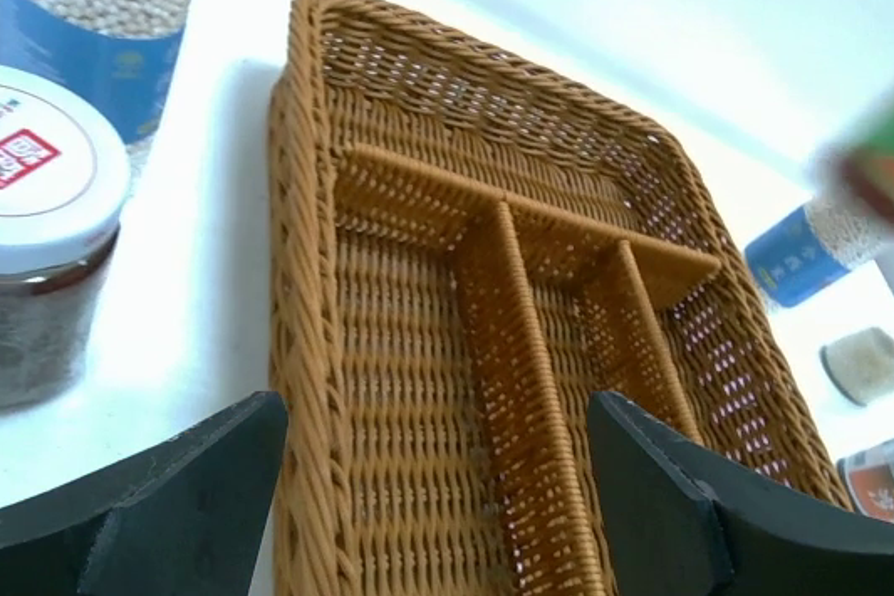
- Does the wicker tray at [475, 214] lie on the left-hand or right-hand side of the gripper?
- Right, that's it.
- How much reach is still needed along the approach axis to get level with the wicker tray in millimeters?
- About 173 mm, forward only.
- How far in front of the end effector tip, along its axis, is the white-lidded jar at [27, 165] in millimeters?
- Around 54 mm to go.
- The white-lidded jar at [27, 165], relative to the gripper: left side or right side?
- For the white-lidded jar at [27, 165], it's left.
